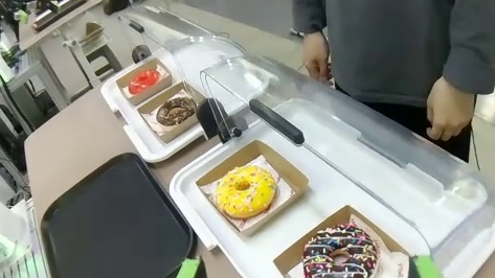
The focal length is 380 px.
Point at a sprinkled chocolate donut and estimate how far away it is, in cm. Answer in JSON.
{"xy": [330, 276], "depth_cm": 42.3}
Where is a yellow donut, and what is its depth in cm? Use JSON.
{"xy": [246, 190], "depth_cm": 54.4}
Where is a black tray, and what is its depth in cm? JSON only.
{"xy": [116, 237], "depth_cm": 59.1}
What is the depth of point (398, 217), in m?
0.497
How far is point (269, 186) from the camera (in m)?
0.553
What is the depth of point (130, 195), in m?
0.655
